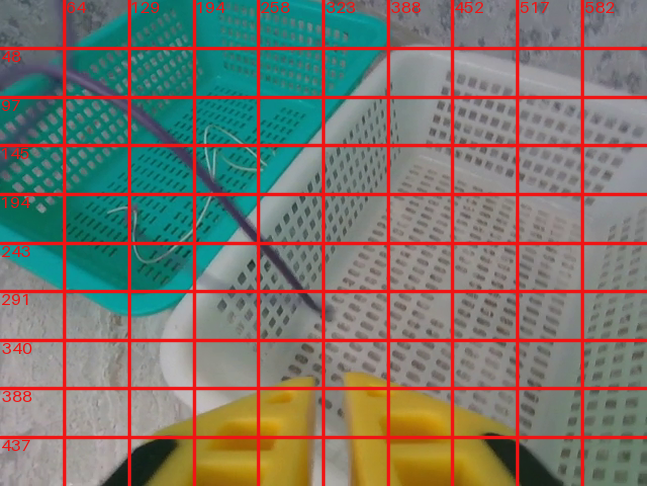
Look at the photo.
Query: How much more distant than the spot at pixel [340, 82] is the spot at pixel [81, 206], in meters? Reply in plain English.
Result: Behind the spot at pixel [340, 82], at a greater camera distance, sits the spot at pixel [81, 206], by 0.067 metres.
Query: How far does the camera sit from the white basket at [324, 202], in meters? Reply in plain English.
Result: The white basket at [324, 202] is at a depth of 0.305 metres.
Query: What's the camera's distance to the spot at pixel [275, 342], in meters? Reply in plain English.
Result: From where the picture was taken, the spot at pixel [275, 342] is about 0.294 metres away.
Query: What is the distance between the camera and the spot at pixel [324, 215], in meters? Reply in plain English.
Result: The z-distance from the camera to the spot at pixel [324, 215] is 0.309 metres.
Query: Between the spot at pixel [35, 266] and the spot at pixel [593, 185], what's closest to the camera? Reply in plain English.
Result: Looking at the spot at pixel [35, 266] and the spot at pixel [593, 185], what sits nearer the lens is the spot at pixel [35, 266].
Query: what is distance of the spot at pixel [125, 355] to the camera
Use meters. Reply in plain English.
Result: In camera coordinates, the spot at pixel [125, 355] has a depth of 0.311 metres.
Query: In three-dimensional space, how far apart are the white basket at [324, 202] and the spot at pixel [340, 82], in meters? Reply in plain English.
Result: In the real scene, the white basket at [324, 202] and the spot at pixel [340, 82] are separated by 0.105 metres, point to point.
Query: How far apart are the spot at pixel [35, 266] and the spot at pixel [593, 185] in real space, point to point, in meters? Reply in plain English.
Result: Taking depth into account, the spot at pixel [35, 266] and the spot at pixel [593, 185] are 0.432 metres apart.
